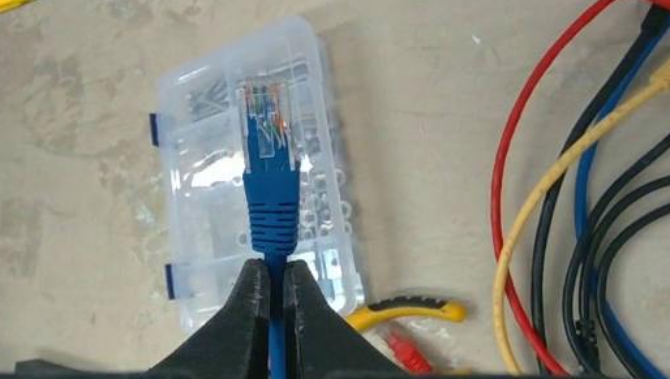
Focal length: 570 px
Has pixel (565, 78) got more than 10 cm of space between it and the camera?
Yes
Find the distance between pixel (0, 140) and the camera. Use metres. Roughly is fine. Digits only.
0.58
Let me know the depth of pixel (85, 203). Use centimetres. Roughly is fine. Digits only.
51
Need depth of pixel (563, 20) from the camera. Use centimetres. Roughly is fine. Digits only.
35
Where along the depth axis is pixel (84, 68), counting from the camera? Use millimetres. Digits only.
533
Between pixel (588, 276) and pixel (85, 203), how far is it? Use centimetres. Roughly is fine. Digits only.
42
